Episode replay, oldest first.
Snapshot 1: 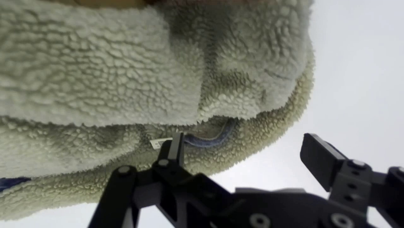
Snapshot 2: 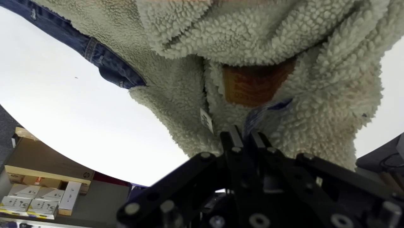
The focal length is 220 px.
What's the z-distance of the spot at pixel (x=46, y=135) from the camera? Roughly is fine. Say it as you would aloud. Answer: seventy-one centimetres
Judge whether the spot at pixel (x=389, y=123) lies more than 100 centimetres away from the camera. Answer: nope
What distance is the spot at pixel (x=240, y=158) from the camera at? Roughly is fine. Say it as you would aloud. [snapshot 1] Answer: twenty-four centimetres
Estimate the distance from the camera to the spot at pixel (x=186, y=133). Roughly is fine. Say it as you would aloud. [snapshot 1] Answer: twenty-four centimetres
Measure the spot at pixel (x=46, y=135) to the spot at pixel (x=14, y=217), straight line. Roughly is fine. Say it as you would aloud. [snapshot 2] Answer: one hundred fifty centimetres
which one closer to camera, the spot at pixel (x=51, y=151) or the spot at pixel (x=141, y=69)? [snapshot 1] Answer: the spot at pixel (x=141, y=69)
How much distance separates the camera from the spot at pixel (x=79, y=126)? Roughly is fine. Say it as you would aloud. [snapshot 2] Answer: sixty-seven centimetres
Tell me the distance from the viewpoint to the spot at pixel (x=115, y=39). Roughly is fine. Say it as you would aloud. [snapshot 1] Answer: eleven centimetres
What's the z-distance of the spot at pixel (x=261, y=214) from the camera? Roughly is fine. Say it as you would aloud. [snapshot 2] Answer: seven centimetres
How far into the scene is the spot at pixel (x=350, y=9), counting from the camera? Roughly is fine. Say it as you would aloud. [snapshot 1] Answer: twenty-four centimetres
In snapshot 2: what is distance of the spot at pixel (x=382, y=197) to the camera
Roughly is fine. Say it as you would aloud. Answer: nine centimetres
